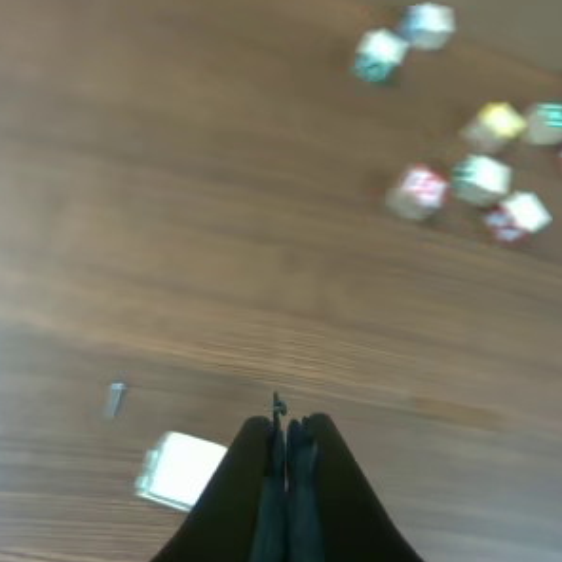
> From what you can see, is the cube near [418, 194] too wide to fit between fingers opened to 90 mm?
No.
> In the wrist camera's frame, what's the left/right, up/down and forward/back translation from the block near [481, 175] to the cube near [418, 194]?
Left by 59 mm, down by 18 mm and back by 28 mm.
